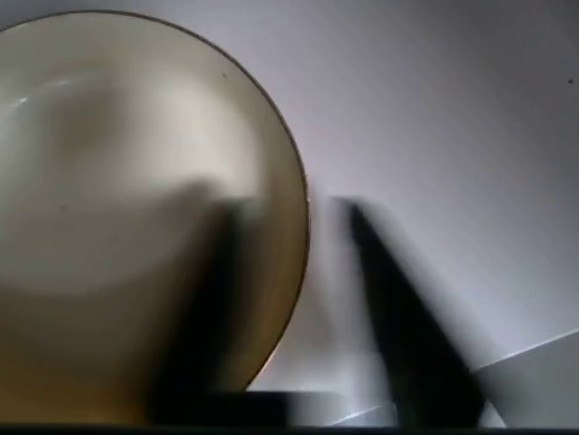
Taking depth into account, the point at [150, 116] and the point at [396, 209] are 11 cm apart.
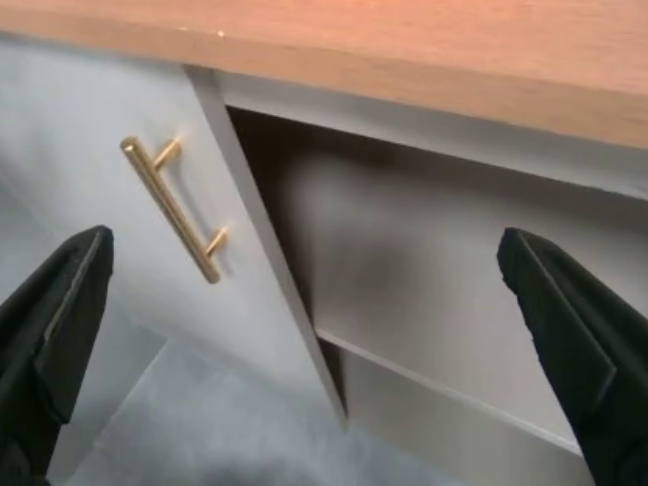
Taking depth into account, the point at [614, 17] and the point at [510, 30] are 3 cm apart.
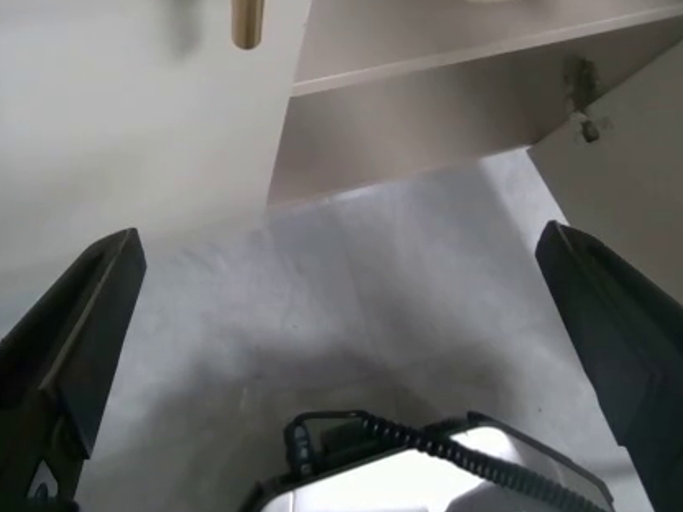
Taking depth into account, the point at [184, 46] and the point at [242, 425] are 55 cm apart.
